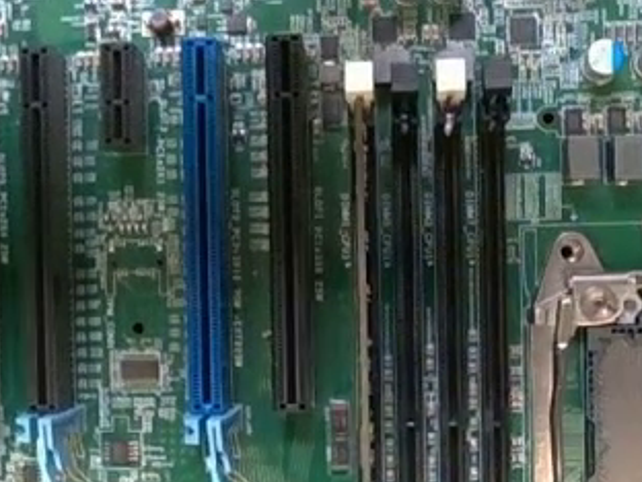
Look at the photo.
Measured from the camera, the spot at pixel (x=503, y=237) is 19.6 centimetres away.
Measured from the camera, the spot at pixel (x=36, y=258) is 20.0 centimetres away.
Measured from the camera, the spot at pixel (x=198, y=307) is 19.5 centimetres away.
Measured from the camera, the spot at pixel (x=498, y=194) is 19.6 centimetres away.
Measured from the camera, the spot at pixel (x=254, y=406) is 20.2 centimetres away.
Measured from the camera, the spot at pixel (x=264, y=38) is 20.5 centimetres away.
